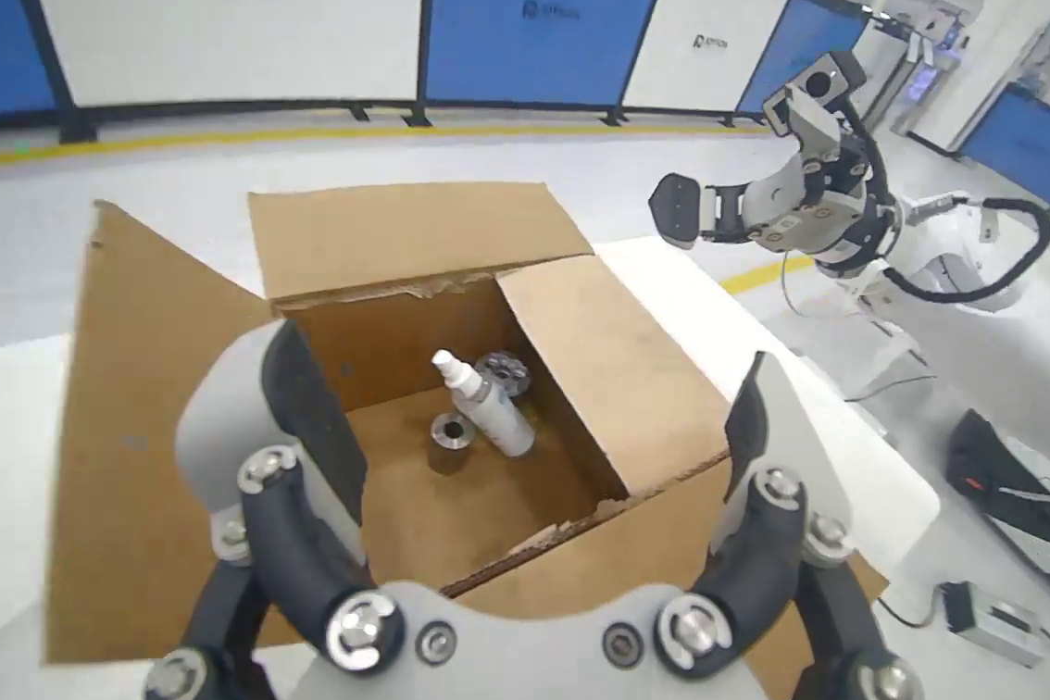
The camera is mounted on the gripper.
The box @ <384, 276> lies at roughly 362 mm from the camera.
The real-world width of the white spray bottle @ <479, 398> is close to 39 mm.
